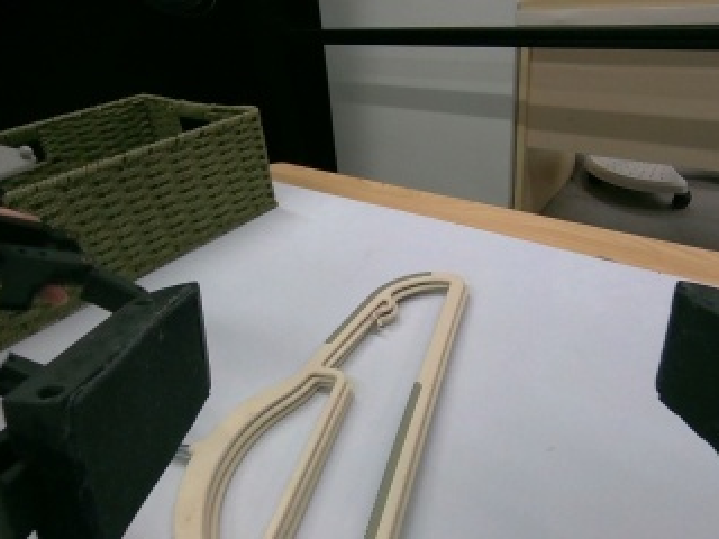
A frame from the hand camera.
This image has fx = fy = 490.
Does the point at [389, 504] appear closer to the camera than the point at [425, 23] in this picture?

Yes

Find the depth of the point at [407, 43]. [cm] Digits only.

130.6

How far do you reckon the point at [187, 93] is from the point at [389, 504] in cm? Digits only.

125.8

